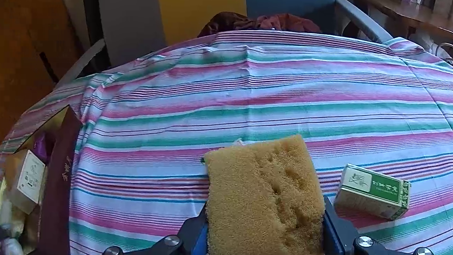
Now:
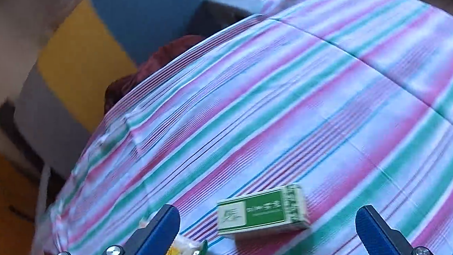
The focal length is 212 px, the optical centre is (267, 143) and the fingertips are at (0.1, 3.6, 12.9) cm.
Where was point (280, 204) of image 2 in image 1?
[397, 190]
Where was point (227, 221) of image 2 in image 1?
[353, 182]
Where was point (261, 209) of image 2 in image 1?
[383, 187]
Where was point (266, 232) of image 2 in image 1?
[371, 208]
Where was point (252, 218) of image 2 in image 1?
[375, 189]
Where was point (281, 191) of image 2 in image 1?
[399, 182]
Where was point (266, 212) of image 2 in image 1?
[386, 191]
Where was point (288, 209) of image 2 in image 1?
[401, 197]
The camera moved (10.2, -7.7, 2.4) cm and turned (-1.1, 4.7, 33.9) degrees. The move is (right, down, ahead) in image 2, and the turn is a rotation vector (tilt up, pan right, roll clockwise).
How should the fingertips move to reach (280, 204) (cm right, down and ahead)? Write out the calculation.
Same point in image 1: (397, 190)
Lens distortion: too large to triangulate
Depth ≈ 15.6 cm
Right of the camera = (x - centre x) · depth / focal length = (280 - 267) · 15.6 / 212 = 1.0 cm
Down from the camera = (y - centre y) · depth / focal length = (204 - 143) · 15.6 / 212 = 4.5 cm
Offset = (right, down, depth) - fingertips = (1.0, 4.5, 15.6) - (0.1, 3.6, 12.9) = (0.9, 0.9, 2.7) cm
Between the fingers? no
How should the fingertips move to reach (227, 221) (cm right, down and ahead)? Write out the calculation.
Same point in image 1: (353, 182)
Lens distortion: too large to triangulate
Depth ≈ 16.3 cm
Right of the camera ≈ -3.3 cm
Down from the camera ≈ 6.4 cm
Offset = (right, down, depth) - fingertips = (-3.3, 6.4, 16.3) - (0.1, 3.6, 12.9) = (-3.4, 2.8, 3.4) cm
Between the fingers? no
